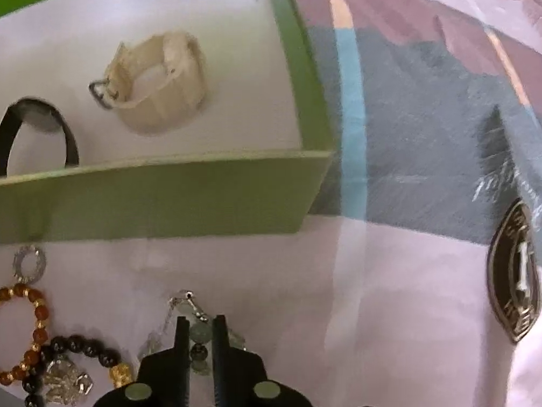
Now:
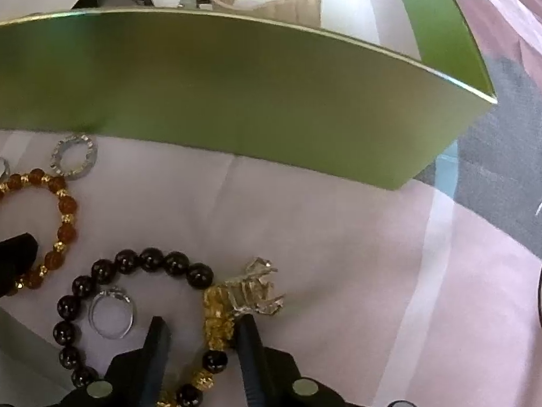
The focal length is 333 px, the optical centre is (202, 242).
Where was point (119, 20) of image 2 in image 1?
[10, 184]
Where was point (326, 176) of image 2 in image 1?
[228, 237]
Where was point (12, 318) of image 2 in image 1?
[13, 396]
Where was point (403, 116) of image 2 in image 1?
[255, 189]
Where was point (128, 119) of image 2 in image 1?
[57, 231]
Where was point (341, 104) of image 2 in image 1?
[197, 195]
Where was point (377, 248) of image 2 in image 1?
[284, 290]
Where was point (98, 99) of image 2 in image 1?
[29, 223]
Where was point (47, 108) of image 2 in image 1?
out of view
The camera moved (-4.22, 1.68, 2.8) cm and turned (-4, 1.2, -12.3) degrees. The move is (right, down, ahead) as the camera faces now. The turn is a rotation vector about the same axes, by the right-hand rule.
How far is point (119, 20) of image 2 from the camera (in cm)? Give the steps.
Match in image 1: (10, 184)
Lens distortion: too large to triangulate
Depth by eye: about 7.2 cm
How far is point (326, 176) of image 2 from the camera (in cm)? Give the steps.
Match in image 1: (228, 237)
Lens distortion: too large to triangulate
Depth by eye: about 13.4 cm
